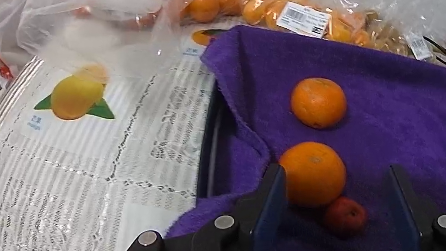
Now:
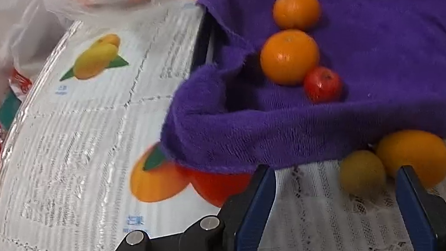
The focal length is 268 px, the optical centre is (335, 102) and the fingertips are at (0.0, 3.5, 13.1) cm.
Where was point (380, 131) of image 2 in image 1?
out of view
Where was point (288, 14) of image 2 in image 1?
[310, 109]
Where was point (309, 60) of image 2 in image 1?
[334, 187]
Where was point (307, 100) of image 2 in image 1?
[328, 233]
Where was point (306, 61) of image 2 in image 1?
[331, 188]
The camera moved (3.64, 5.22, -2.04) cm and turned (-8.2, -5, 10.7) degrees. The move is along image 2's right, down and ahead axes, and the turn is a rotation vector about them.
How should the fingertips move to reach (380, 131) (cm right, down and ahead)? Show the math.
In image 1: out of view, so can't triangulate
Depth ≈ 14.4 cm
Right of the camera = (x - centre x) · depth / focal length = (380 - 335) · 14.4 / 268 = 2.4 cm
Down from the camera = (y - centre y) · depth / focal length = (131 - 102) · 14.4 / 268 = 1.6 cm
Offset = (right, down, depth) - fingertips = (2.4, 1.6, 14.4) - (0.0, 3.5, 13.1) = (2.4, -1.9, 1.3) cm
Between the fingers? no
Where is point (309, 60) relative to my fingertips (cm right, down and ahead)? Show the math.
In image 1: (334, 187)
Lens distortion: small
With the camera's turn undone = (334, 187) rotated by (8.2, 5, -10.7) degrees = (369, 144)
Shift in y = 144 - 60 = 84 px
Pixels from centre = 144 - 102 = 42 px
Depth = (focal length · move down - pixels from centre · move ahead) / shift = (268 · 5.22 - 42 · (-2.04)) / 84 = (1398.96 - (-85.68)) / 84 = 1484.64 / 84 = 17.7 cm
Right of the camera = (x - centre x) · depth / focal length = (309 - 335) · 17.7 / 268 = -1.7 cm
Down from the camera = (y - centre y) · depth / focal length = (60 - 102) · 17.7 / 268 = -2.8 cm
Offset = (right, down, depth) - fingertips = (-1.7, -2.8, 17.7) - (0.0, 3.5, 13.1) = (-1.7, -6.3, 4.6) cm
Between the fingers? no
